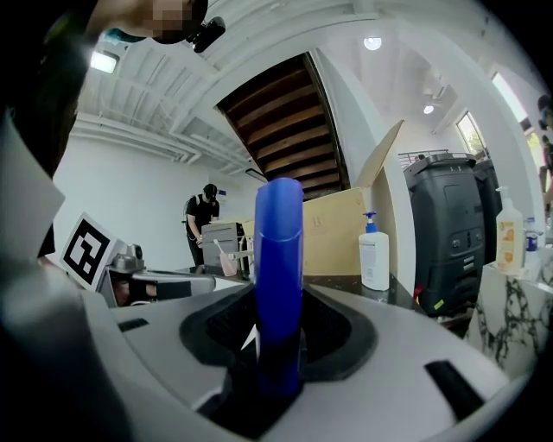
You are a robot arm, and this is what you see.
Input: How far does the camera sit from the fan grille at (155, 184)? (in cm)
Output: not in view
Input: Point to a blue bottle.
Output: (279, 260)
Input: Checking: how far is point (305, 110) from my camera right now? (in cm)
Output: about 143.2 centimeters
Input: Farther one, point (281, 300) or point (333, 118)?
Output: point (333, 118)
